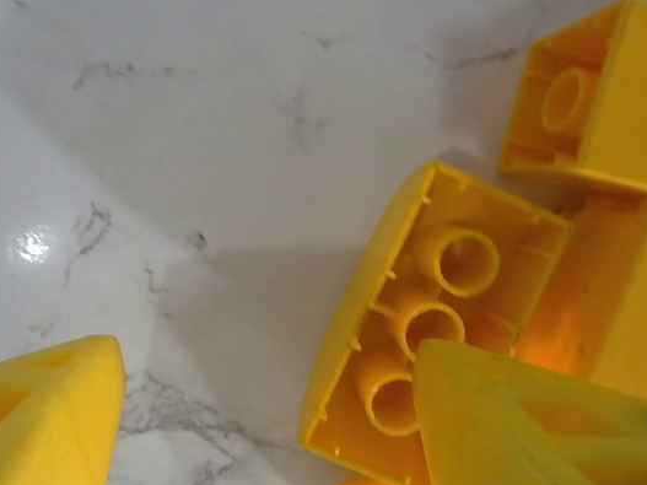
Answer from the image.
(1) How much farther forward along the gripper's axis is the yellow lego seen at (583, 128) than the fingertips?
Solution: around 19mm
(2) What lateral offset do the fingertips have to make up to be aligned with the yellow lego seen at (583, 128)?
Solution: 59mm right
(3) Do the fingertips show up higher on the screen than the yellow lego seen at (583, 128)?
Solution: no
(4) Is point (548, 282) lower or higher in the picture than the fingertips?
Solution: higher
